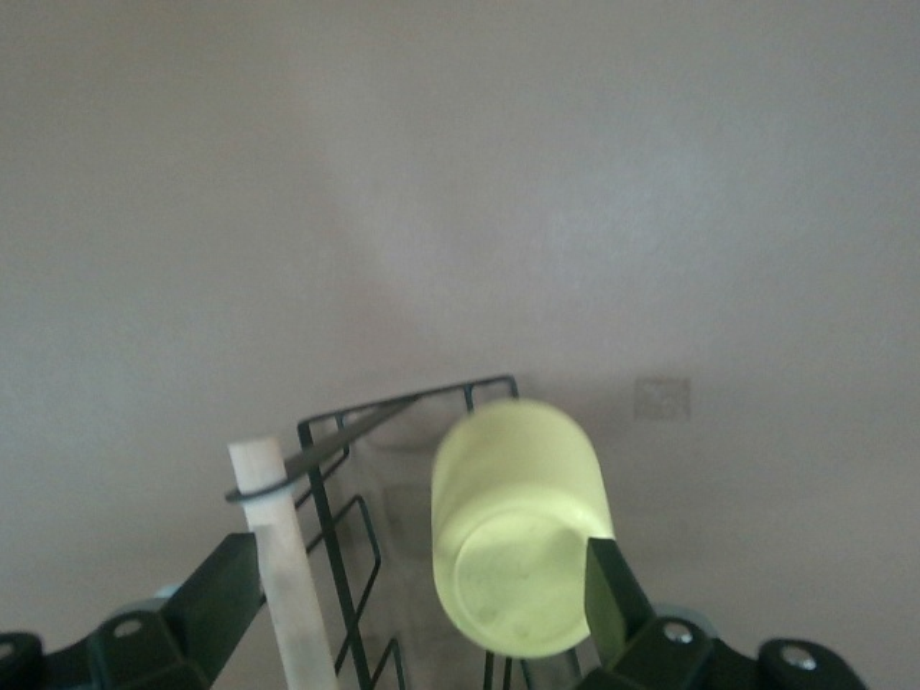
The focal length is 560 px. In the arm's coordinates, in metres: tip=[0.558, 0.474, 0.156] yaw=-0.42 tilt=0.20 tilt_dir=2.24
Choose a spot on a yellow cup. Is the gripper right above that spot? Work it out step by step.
Yellow cup: at (513, 535)
Going straight down, the gripper lands at: (433, 539)
Error right in the picture: about 0.025 m
Error up in the picture: about 0.005 m
Picture right, in the arm's axes = (cos(yaw), sin(yaw)) = (cos(-0.42), sin(-0.42)) = (0.913, -0.408)
Picture up, in the arm's axes = (-sin(yaw), cos(yaw)) = (0.408, 0.913)
Move = error right * picture right + error up * picture up = 0.025 * (0.913, -0.408) + 0.005 * (0.408, 0.913) = (0.025, -0.006) m
Goal = tip + move = (0.558, 0.474) + (0.025, -0.006) = (0.583, 0.468) m
Length of the move = sqrt(0.025^2 + (-0.006)^2) = 0.026 m
Lined up (within 0.02 m)? 0.026 >= 0.02, so no
